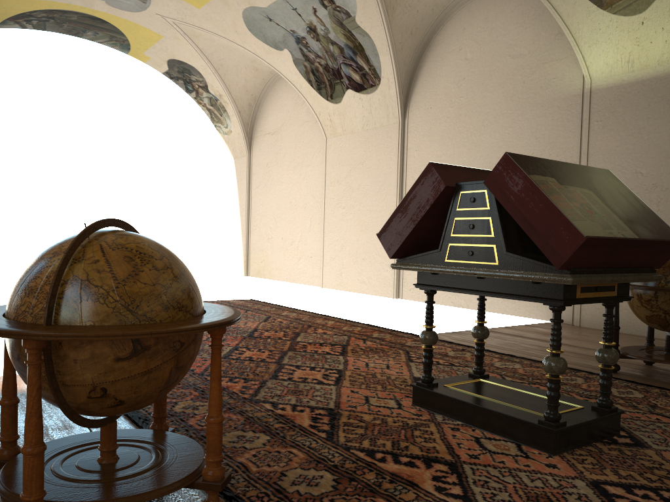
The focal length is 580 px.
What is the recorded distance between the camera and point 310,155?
1713 cm

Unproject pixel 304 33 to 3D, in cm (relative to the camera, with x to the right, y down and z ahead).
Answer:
(-73, -528, 1421)

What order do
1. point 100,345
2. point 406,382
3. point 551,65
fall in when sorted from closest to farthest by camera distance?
point 100,345 < point 406,382 < point 551,65

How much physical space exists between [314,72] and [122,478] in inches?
543

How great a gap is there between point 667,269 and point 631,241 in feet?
9.31

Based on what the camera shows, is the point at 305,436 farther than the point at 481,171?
No

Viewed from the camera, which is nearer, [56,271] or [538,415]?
[56,271]

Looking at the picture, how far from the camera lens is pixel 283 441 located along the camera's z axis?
3822mm

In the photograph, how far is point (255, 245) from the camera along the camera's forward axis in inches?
782

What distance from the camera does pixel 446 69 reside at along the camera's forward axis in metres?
12.7

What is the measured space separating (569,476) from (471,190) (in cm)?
196

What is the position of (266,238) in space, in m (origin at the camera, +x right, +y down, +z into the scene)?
(-2.28, -0.41, 19.25)

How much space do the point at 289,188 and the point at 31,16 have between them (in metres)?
8.67

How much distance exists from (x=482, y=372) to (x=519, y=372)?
1271 millimetres

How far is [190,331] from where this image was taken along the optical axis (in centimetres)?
247

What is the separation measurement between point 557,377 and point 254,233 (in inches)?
661

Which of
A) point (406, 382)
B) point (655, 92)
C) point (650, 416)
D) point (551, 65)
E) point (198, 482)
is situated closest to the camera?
point (198, 482)

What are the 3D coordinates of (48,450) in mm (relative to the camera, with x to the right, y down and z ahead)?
(-1476, 1030, 2975)

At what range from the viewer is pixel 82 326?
2384 mm

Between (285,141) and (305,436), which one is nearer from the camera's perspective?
(305,436)

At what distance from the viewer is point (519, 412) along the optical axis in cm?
404

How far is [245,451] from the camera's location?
3612 millimetres

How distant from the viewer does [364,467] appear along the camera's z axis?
341cm
